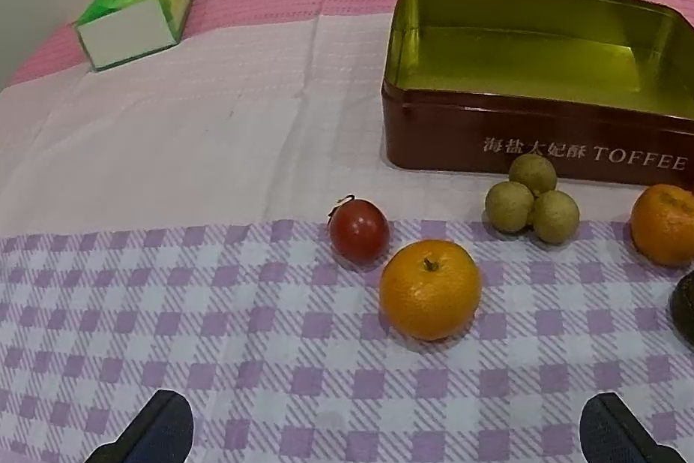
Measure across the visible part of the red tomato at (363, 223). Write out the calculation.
Real span ~ 2.8 cm
Edge pixels: (340, 256), (376, 206)
Span in pixels = sqrt((376 - 340)**2 + (256 - 206)**2) = 62 px
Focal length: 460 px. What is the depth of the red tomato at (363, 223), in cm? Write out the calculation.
Depth = focal length * real span / span in pixels = 460 * 2.8 / 62 = 20.8 cm
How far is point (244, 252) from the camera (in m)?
0.227
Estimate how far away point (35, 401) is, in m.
0.181
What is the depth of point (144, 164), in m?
0.275
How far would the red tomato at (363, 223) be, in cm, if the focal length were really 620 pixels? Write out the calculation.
Depth = focal length * real span / span in pixels = 620 * 2.8 / 62 = 28.0 cm
